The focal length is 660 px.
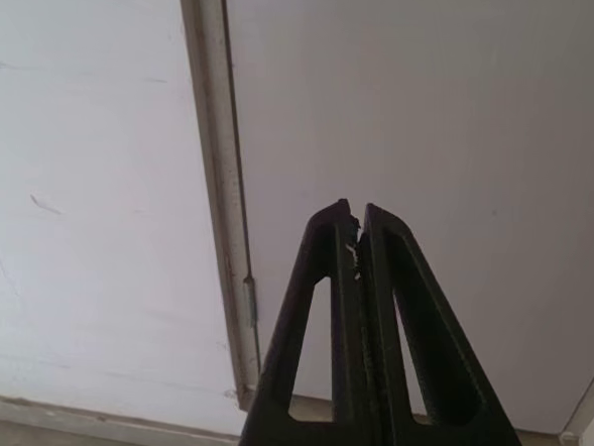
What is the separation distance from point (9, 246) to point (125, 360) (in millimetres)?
271

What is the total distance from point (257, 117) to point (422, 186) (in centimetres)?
19.6

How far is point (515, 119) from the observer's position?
25.80 inches

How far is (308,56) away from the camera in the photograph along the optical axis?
0.646m

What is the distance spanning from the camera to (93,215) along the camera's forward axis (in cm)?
81.2

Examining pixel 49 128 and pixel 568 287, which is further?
pixel 568 287

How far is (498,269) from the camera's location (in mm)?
804

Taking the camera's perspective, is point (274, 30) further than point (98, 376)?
No

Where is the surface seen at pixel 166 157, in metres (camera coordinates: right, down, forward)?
(-0.145, -0.072, 0.727)

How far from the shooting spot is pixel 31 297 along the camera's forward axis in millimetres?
961

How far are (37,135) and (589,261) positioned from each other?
64.8cm

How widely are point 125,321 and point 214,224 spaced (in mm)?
270

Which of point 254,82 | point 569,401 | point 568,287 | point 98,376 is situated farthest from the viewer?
point 98,376

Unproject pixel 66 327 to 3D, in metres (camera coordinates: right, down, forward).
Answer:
(-0.358, 0.160, 1.003)

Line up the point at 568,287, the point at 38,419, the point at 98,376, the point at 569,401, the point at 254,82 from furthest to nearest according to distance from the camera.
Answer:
the point at 38,419 > the point at 98,376 > the point at 569,401 > the point at 568,287 > the point at 254,82

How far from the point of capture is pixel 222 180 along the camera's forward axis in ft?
2.555

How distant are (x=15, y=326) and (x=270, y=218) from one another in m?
0.492

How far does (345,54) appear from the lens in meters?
0.637

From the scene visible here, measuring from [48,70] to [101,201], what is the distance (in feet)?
0.584

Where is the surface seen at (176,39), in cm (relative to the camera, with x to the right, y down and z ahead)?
(-11.4, -17.1, 62.3)

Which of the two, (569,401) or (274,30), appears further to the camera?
(569,401)

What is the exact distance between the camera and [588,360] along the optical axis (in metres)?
0.895

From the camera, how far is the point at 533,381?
0.949m
